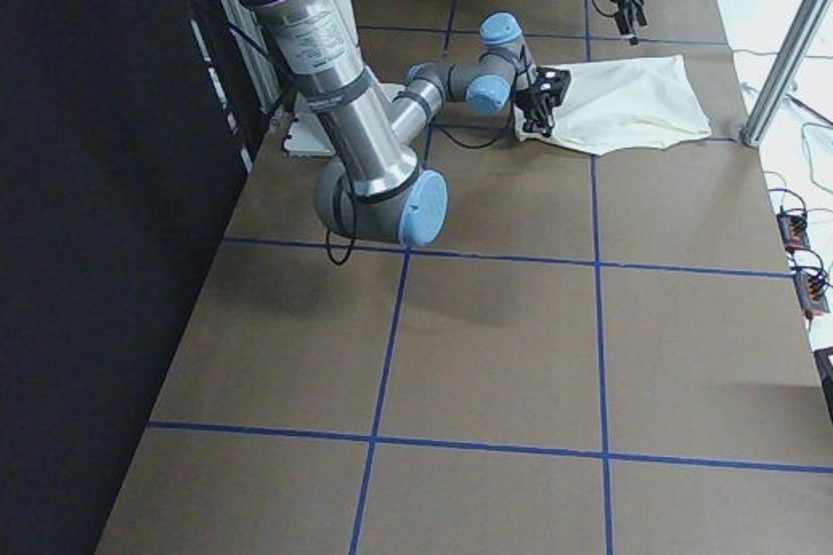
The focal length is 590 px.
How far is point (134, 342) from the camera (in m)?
1.057
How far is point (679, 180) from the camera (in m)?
1.373
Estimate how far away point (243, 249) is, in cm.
125.0
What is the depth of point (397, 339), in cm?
112.8
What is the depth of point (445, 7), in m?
1.777
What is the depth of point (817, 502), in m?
0.957
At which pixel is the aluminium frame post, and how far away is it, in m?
(801, 36), 1.194 m
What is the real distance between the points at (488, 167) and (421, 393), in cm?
58.1
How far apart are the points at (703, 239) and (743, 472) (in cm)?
49.7
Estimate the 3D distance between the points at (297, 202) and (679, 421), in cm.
91.0
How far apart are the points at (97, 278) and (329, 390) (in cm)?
41.2
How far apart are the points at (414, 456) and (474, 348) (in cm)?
22.7
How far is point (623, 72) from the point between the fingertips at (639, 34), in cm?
10.1
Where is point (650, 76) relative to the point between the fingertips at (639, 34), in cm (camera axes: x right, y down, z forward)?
3.2, 10.5, 1.1
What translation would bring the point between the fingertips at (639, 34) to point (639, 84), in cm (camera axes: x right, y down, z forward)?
-0.4, 13.4, -1.4
